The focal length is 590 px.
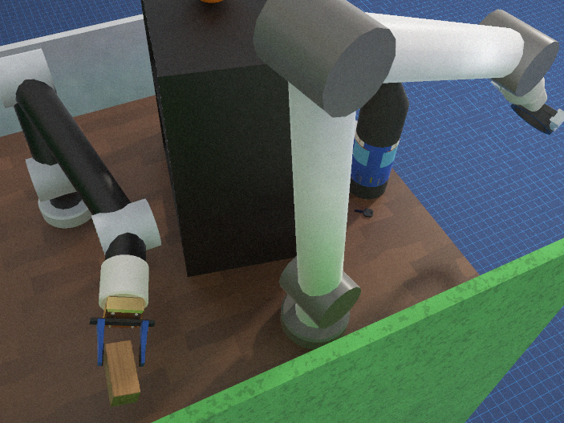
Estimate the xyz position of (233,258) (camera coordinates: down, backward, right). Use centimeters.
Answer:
(8.9, -109.6, -9.2)

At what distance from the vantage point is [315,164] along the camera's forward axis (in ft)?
2.154

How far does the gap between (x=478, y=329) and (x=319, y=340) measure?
276 millimetres

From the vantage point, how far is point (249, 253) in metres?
1.096

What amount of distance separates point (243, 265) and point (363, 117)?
36.0 centimetres

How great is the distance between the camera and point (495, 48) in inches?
30.53

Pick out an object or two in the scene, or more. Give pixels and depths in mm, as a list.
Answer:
- bottle (377, 140): 1115 mm
- block (120, 373): 810 mm

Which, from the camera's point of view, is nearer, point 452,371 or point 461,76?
point 461,76

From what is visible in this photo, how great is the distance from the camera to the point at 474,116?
9.131ft

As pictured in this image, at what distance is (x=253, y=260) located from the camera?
1118 millimetres

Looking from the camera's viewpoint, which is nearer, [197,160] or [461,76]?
[461,76]

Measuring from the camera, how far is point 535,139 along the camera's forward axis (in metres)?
2.705

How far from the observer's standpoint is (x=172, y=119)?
31.51 inches

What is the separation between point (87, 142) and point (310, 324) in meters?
0.493

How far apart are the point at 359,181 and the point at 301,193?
0.517 metres

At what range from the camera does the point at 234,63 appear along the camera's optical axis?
2.510 feet

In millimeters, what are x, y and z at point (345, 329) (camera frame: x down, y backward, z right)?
(207, -1025, 111)

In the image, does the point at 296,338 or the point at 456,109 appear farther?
the point at 456,109
